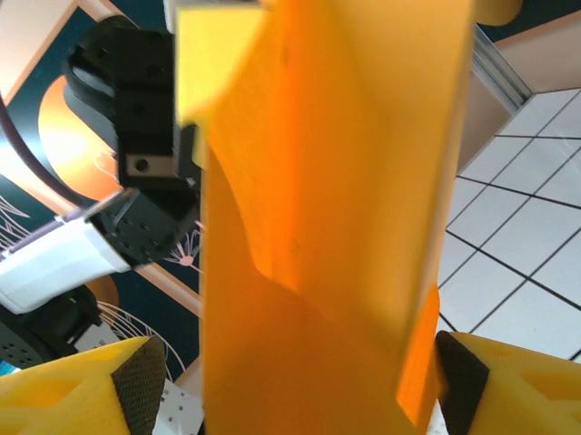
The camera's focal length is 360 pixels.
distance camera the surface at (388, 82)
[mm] 61 mm.
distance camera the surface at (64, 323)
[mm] 398 mm.
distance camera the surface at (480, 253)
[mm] 489 mm.
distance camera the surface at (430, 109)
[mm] 60 mm.
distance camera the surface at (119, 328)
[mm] 705 mm.
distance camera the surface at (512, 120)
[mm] 647 mm.
